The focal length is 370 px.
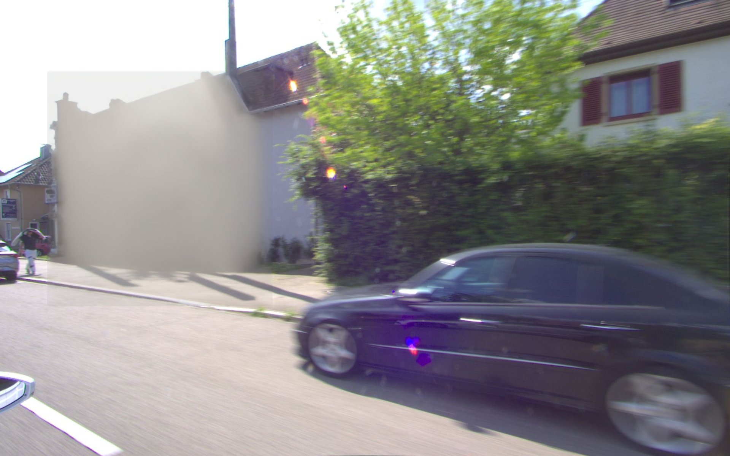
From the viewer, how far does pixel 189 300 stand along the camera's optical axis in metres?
9.02

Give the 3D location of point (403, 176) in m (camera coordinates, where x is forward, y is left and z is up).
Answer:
(10.03, -1.03, 1.52)

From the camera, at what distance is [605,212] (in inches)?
313

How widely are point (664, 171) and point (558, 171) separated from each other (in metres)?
1.94

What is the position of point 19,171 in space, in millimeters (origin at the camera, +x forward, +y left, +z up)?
(35351, 32759, 5730)

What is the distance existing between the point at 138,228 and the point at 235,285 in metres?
16.0

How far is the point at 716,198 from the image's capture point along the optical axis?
708 centimetres

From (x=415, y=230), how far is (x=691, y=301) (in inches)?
282

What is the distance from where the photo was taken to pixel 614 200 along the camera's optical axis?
24.4ft

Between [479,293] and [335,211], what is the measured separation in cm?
657

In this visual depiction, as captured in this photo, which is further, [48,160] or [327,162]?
[48,160]

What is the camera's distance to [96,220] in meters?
25.8

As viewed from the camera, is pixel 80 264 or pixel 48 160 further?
pixel 48 160

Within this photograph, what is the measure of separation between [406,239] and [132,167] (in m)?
21.1

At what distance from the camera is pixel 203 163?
2038 centimetres

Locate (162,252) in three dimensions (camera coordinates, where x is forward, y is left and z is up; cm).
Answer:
(1663, 904, -75)

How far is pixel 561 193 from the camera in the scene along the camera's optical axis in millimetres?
7732

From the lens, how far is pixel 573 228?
7719 millimetres

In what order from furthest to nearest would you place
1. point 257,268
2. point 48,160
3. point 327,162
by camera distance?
1. point 48,160
2. point 257,268
3. point 327,162

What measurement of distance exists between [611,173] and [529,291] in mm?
6398

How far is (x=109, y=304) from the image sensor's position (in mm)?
8544

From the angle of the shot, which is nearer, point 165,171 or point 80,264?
point 80,264

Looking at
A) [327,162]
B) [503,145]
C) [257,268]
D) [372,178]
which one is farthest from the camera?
[257,268]
